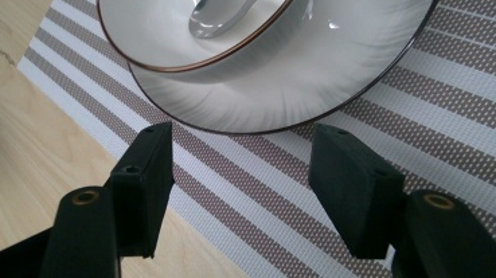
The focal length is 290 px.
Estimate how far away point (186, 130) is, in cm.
19.9
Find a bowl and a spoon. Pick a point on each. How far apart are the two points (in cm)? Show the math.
Bowl: at (258, 81), depth ≈ 17.4 cm
Spoon: at (222, 7), depth ≈ 17.6 cm
Offset across the image ≈ 5.0 cm
Depth offset = 17.6 − 17.4 = 0.2 cm
Straight-line distance = √(offset across the image² + depth offset²) = √(5.0² + 0.2²) = 5.0 cm
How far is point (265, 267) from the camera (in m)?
0.161
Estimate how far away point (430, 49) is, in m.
0.147
